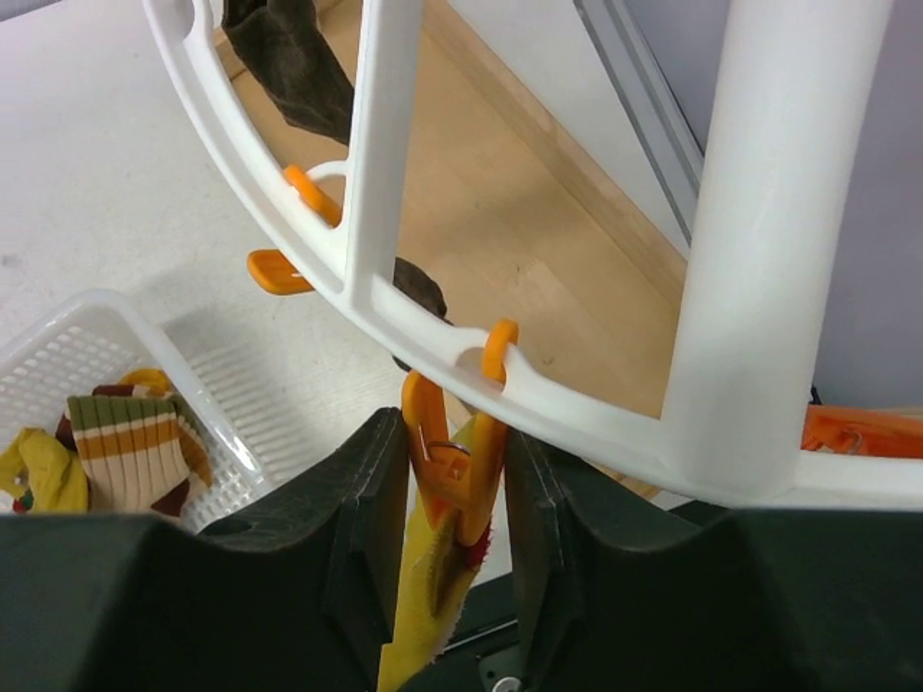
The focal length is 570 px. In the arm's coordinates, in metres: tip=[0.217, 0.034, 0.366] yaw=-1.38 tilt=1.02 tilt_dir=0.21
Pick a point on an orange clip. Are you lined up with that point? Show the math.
Orange clip: at (456, 476)
Going straight down, the gripper lands at: (467, 425)
Gap right in the picture ≈ 0.002 m
Gap up in the picture ≈ -0.015 m
Picture right, in the arm's axes = (cos(yaw), sin(yaw)) = (cos(-1.38), sin(-1.38)) = (0.190, -0.982)
Picture up, in the arm's axes = (-sin(yaw), cos(yaw)) = (0.982, 0.190)
Move = gap right × picture right + gap up × picture up = 0.002 × (0.190, -0.982) + (-0.015) × (0.982, 0.190) = (-0.014, -0.005) m
Goal = tip + move = (0.217, 0.034) + (-0.014, -0.005) = (0.203, 0.029) m
Length of the move = √((-0.014)² + (-0.005)²) = 0.015 m
Lined up (within 0.02 m)? 0.015 < 0.02, so yes
